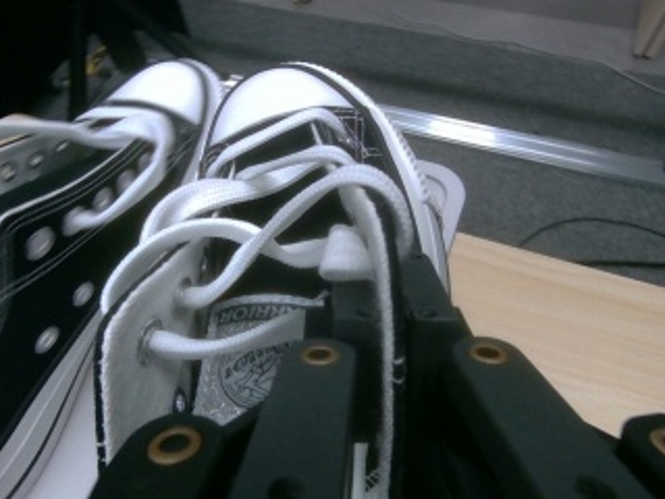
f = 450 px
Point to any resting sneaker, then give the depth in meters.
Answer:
28,258, 0.15m
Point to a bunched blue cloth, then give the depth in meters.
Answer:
I don't see the bunched blue cloth anywhere in the frame.
